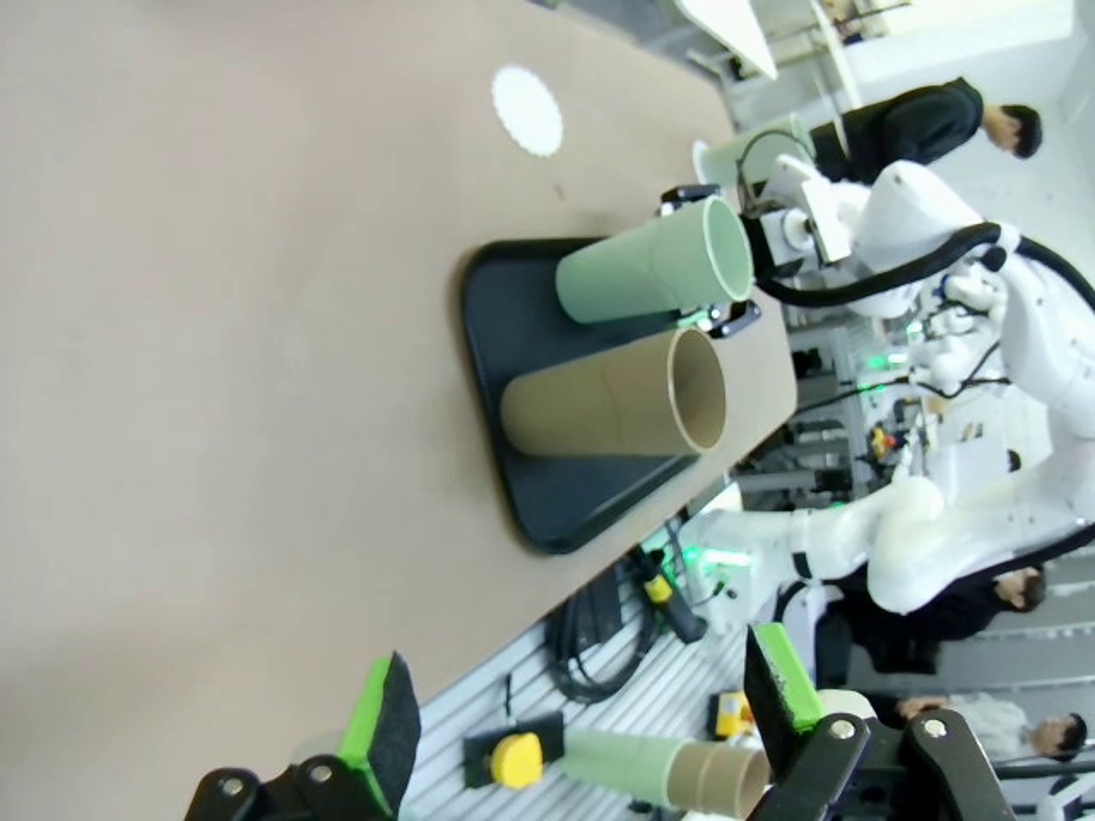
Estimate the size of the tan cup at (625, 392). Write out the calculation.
Actual span ≈ 16.7 cm
Edges: (503, 394), (724, 391)
Span in pixels = sqrt((724 - 503)^2 + (394 - 391)^2) = 221 px
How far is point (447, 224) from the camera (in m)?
0.47
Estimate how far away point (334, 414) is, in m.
0.38
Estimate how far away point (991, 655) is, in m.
3.00
